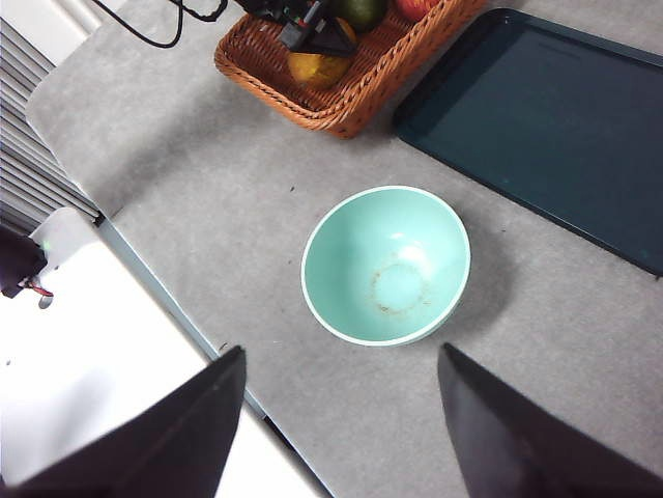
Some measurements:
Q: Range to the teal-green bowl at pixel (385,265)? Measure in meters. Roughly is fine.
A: 0.38 meters.
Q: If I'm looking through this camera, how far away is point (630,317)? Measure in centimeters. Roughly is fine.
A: 31 centimeters.
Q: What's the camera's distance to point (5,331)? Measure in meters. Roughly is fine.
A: 0.49 meters.
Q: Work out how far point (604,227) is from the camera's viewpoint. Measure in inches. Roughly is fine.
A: 13 inches.
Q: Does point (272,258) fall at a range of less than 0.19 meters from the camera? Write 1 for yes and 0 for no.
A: 0
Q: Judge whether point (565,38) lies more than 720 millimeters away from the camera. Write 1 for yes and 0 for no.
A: 0
